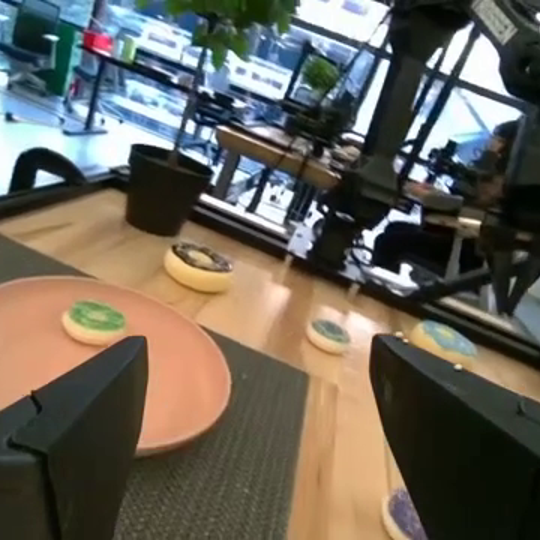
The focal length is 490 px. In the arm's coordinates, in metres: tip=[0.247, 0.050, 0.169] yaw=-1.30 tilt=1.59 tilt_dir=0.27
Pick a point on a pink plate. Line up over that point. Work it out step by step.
Pink plate: at (14, 347)
Spot straight below the gripper: below the image
Error right in the image ≈ -0.110 m
Error up in the image ≈ 0.210 m
Image right, in the arm's axes = (cos(yaw), sin(yaw)) = (cos(-1.30), sin(-1.30)) = (0.267, -0.964)
Image up, in the arm's axes = (-sin(yaw), cos(yaw)) = (0.964, 0.267)
Move = error right · image right + error up · image up = -0.110 · (0.267, -0.964) + 0.210 · (0.964, 0.267) = (0.173, 0.162) m
Target = tip + move = (0.247, 0.050) + (0.173, 0.162) = (0.420, 0.212) m
Distance to move = √(0.173² + 0.162²) = 0.237 m
Lined up to begin with (within 0.02 m)? 0.237 ≥ 0.02, so no
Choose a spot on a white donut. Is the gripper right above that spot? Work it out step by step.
White donut: at (197, 267)
Spot straight below the gripper: below the image
Error right in the image ≈ 0.006 m
Error up in the image ≈ 0.421 m
Image right, in the arm's axes = (cos(yaw), sin(yaw)) = (cos(-1.30), sin(-1.30)) = (0.267, -0.964)
Image up, in the arm's axes = (-sin(yaw), cos(yaw)) = (0.964, 0.267)
Move = error right · image right + error up · image up = 0.006 · (0.267, -0.964) + 0.421 · (0.964, 0.267) = (0.407, 0.107) m
Target = tip + move = (0.247, 0.050) + (0.407, 0.107) = (0.654, 0.157) m
Distance to move = √(0.407² + 0.107²) = 0.421 m
Lined up (within 0.02 m)? 0.421 ≥ 0.02, so no
